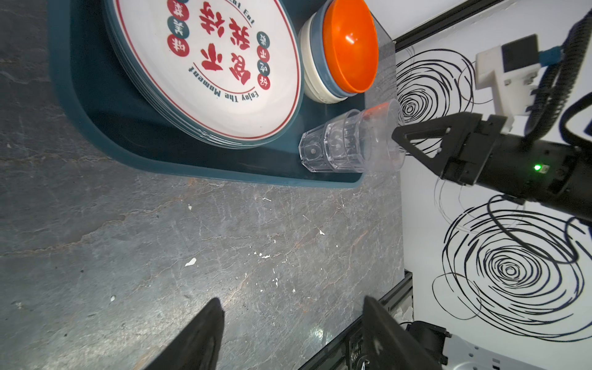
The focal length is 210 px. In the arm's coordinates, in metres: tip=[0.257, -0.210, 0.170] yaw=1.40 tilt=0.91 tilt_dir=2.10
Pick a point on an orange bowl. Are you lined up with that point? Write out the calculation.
Orange bowl: at (350, 39)
Going straight down, the gripper lands at: (177, 250)
Gap right in the image ~ 0.194 m
Gap up in the image ~ 0.269 m
Image right, in the arm's axes = (cos(yaw), sin(yaw)) = (cos(1.40), sin(1.40)) = (0.170, 0.985)
Image up, in the arm's axes = (-sin(yaw), cos(yaw)) = (-0.985, 0.170)
Move = gap right * image right + gap up * image up = 0.194 * (0.170, 0.985) + 0.269 * (-0.985, 0.170) = (-0.232, 0.237) m
Goal = tip + move = (0.257, -0.210) + (-0.232, 0.237) = (0.025, 0.027) m
Distance to move = sqrt((-0.232)**2 + 0.237**2) = 0.332 m
Lined up (within 0.02 m)? 0.332 >= 0.02, so no
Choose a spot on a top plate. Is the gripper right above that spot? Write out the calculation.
Top plate: at (216, 54)
Going straight down, the gripper lands at: (177, 250)
Gap right in the image ~ 0.022 m
Gap up in the image ~ 0.191 m
Image right, in the arm's axes = (cos(yaw), sin(yaw)) = (cos(1.40), sin(1.40)) = (0.170, 0.985)
Image up, in the arm's axes = (-sin(yaw), cos(yaw)) = (-0.985, 0.170)
Move = gap right * image right + gap up * image up = 0.022 * (0.170, 0.985) + 0.191 * (-0.985, 0.170) = (-0.184, 0.054) m
Goal = tip + move = (0.257, -0.210) + (-0.184, 0.054) = (0.073, -0.156) m
Distance to move = sqrt((-0.184)**2 + 0.054**2) = 0.192 m
Lined up (within 0.02 m)? 0.192 >= 0.02, so no
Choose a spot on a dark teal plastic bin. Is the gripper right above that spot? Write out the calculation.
Dark teal plastic bin: at (108, 109)
Going straight down, the gripper lands at: (177, 250)
Gap right in the image ~ -0.059 m
Gap up in the image ~ 0.118 m
Image right, in the arm's axes = (cos(yaw), sin(yaw)) = (cos(1.40), sin(1.40)) = (0.170, 0.985)
Image up, in the arm's axes = (-sin(yaw), cos(yaw)) = (-0.985, 0.170)
Move = gap right * image right + gap up * image up = -0.059 * (0.170, 0.985) + 0.118 * (-0.985, 0.170) = (-0.126, -0.038) m
Goal = tip + move = (0.257, -0.210) + (-0.126, -0.038) = (0.131, -0.248) m
Distance to move = sqrt((-0.126)**2 + (-0.038)**2) = 0.132 m
Lined up (within 0.02 m)? 0.132 >= 0.02, so no
